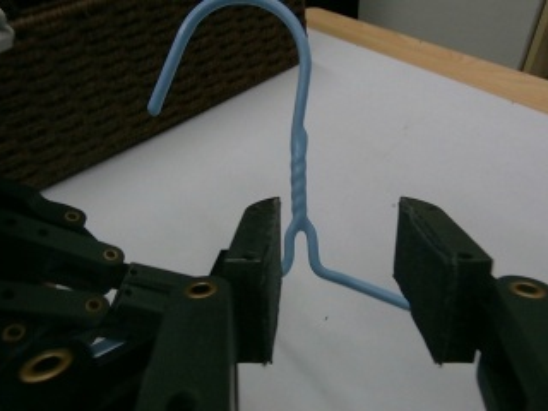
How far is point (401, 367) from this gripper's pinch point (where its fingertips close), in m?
0.118

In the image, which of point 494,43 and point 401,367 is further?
point 494,43

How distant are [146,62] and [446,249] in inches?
12.68

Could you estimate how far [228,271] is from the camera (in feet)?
0.246

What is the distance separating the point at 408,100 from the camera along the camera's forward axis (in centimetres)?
35.1

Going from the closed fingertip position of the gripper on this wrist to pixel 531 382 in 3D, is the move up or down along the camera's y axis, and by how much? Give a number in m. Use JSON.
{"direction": "down", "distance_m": 0.019}

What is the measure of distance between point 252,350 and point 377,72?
1.249 feet

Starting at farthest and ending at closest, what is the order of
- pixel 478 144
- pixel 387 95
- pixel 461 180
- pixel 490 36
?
pixel 490 36, pixel 387 95, pixel 478 144, pixel 461 180

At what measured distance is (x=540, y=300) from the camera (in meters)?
0.061

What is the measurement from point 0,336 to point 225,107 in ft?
1.024

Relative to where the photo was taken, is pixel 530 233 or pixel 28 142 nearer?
pixel 530 233

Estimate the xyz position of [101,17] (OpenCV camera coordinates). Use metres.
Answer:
(-0.131, -0.144, 0.296)

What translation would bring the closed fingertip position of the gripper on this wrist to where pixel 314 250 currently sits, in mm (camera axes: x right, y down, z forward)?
(7, 23, 128)

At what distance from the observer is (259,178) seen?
1.008 ft

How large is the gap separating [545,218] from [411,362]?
0.458ft

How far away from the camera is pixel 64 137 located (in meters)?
0.322

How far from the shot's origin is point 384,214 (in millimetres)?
259

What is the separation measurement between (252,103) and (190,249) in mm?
186

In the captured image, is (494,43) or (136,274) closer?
(136,274)

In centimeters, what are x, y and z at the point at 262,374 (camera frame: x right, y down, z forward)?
(-0.5, 9.0, 19.8)

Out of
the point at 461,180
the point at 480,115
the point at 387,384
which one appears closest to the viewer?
the point at 387,384

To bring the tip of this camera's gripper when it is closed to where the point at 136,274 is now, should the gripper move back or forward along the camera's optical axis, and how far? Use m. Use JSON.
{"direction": "forward", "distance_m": 0.025}

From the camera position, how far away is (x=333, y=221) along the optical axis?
26.3 cm

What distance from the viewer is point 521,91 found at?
363 mm

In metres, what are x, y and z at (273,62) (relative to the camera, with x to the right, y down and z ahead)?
(0.000, -0.156, 0.407)

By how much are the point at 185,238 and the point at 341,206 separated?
115 mm

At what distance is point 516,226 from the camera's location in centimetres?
23.3
